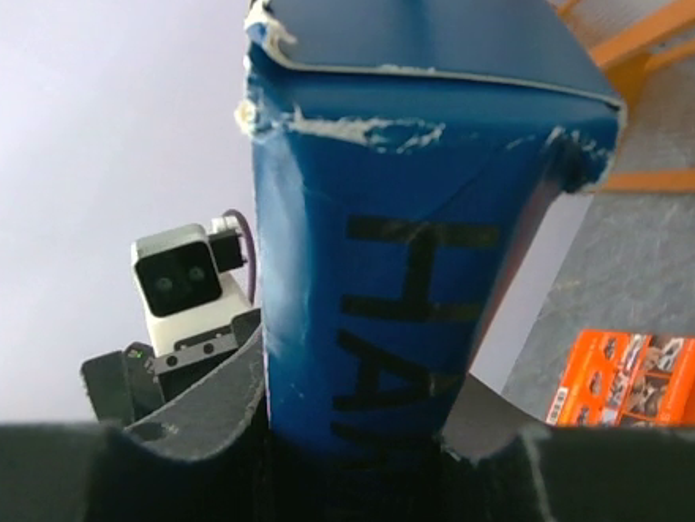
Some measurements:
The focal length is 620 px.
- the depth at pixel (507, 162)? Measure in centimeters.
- ~5.0 cm
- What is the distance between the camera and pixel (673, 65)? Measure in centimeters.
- ~69.9 cm
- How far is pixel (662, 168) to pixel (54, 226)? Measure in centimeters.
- ~72.2 cm
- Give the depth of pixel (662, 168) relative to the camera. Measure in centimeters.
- ~61.9 cm
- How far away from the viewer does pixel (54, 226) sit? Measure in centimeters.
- ~79.3 cm
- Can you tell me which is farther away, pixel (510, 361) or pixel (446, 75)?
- pixel (510, 361)
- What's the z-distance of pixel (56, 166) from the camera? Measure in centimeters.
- ~78.7 cm
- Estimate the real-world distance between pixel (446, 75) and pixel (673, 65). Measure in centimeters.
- ~77.7 cm
